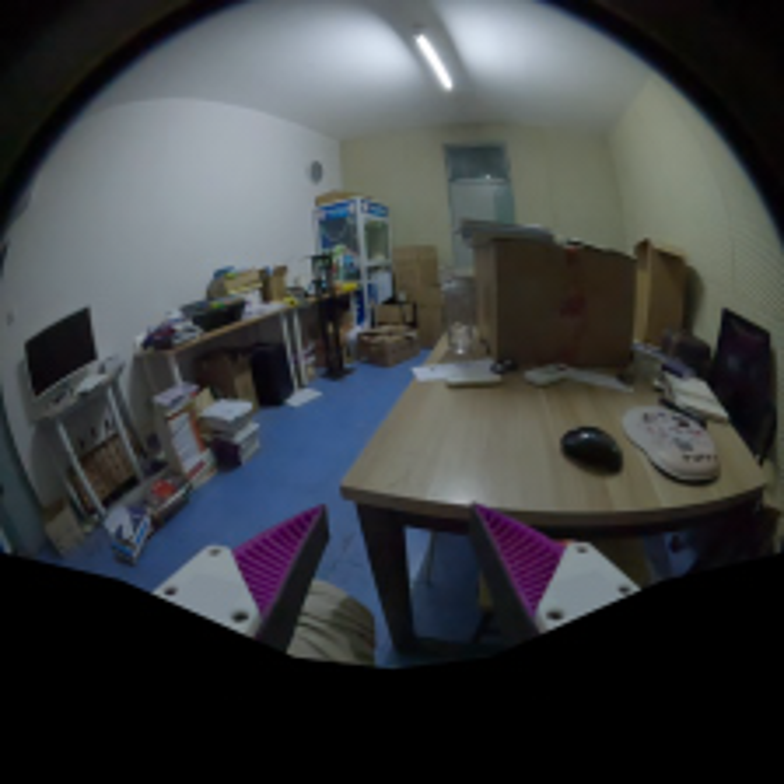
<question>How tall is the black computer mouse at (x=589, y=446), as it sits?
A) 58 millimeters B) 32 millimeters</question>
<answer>B</answer>
